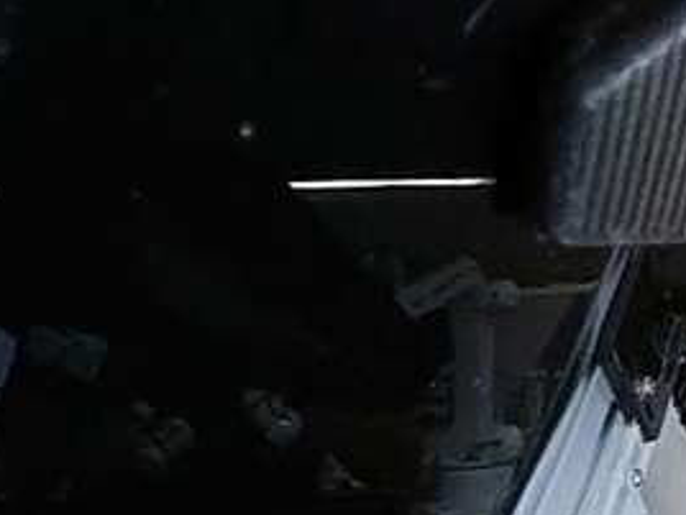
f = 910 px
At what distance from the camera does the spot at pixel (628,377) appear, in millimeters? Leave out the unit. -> 442
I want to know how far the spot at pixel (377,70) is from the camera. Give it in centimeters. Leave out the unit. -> 5.4
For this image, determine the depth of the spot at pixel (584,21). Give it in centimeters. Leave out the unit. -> 5.8
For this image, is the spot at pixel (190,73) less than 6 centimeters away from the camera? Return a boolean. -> True
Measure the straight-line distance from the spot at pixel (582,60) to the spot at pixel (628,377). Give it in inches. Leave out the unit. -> 16.3
